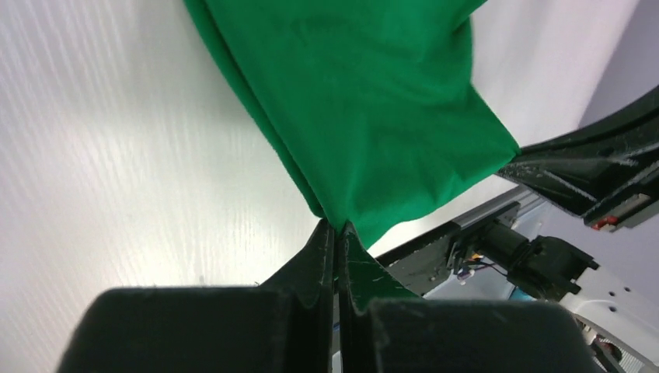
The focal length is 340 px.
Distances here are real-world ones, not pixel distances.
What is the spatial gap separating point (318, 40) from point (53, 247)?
194mm

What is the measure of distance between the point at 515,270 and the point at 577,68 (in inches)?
12.92

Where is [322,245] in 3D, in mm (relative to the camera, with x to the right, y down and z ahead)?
(-4, 19, 111)

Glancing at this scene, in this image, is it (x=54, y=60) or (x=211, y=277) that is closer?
(x=54, y=60)

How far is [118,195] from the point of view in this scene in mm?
193

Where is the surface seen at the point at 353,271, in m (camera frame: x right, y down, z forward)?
(0.005, 0.022, 0.088)

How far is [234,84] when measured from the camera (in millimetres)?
182

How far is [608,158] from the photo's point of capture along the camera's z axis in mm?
232

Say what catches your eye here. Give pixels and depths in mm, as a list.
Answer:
- cloth [365, 101]: 235 mm

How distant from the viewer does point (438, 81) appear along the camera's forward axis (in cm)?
27.0

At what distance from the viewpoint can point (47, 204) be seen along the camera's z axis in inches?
6.85

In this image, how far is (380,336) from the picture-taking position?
0.031m

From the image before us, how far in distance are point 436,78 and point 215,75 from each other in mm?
171

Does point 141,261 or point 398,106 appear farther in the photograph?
point 398,106

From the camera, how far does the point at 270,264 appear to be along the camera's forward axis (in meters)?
0.300

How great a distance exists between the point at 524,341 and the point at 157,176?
0.698 ft

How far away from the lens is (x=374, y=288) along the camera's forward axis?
78 mm

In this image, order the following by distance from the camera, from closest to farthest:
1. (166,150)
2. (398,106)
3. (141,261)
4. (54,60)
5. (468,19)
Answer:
(54,60) → (166,150) → (141,261) → (398,106) → (468,19)
